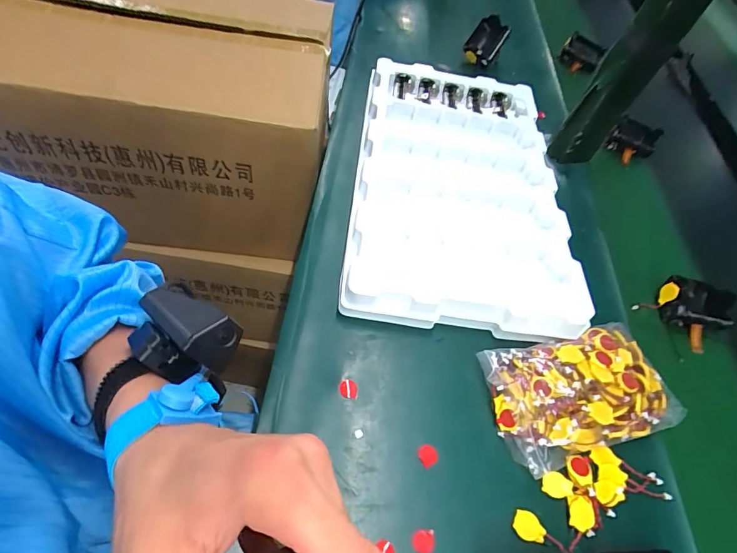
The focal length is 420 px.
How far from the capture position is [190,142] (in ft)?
1.65

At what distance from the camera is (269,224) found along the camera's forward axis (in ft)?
2.05

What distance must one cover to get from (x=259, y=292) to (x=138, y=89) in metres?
0.35

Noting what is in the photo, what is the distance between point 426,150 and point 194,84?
0.35 m

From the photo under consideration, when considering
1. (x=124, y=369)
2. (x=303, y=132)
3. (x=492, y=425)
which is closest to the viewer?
(x=124, y=369)

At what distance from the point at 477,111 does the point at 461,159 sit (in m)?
0.09

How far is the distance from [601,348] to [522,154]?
281mm

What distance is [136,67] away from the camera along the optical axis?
58.8cm

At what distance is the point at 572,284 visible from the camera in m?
0.43

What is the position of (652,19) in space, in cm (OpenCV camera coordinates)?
(28.1, -25.4, 41.5)

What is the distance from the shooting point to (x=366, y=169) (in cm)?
48.8

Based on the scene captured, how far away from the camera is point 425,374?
39.4 centimetres

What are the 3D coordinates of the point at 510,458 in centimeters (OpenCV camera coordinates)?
(12.0, 15.4, 35.5)

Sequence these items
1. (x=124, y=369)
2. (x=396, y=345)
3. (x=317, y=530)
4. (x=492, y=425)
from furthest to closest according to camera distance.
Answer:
(x=396, y=345)
(x=492, y=425)
(x=124, y=369)
(x=317, y=530)

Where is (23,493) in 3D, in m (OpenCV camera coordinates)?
(-0.168, 0.106, 0.205)

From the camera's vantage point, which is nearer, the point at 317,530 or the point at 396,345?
the point at 317,530

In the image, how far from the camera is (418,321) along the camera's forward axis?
41.0 centimetres

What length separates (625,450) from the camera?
366mm

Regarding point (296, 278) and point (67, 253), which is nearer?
point (67, 253)

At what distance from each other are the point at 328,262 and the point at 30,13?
20.61 inches

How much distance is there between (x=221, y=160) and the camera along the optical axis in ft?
1.72

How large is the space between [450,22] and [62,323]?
3.033 ft

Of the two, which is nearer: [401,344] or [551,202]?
[401,344]
